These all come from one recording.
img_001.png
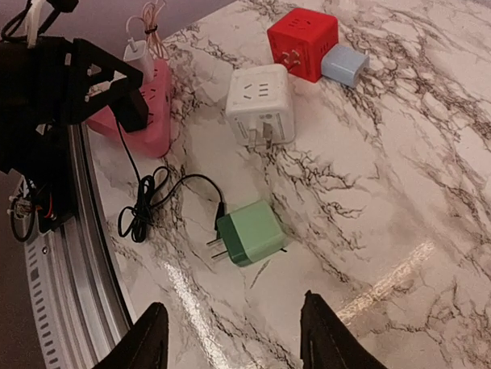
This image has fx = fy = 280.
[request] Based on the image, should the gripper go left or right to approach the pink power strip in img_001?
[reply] left
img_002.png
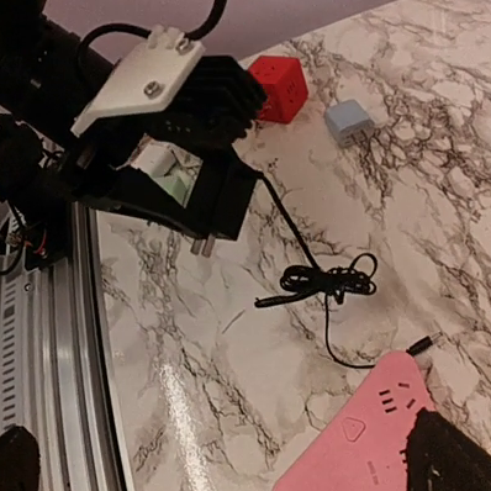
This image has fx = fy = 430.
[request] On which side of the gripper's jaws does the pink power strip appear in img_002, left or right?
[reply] right
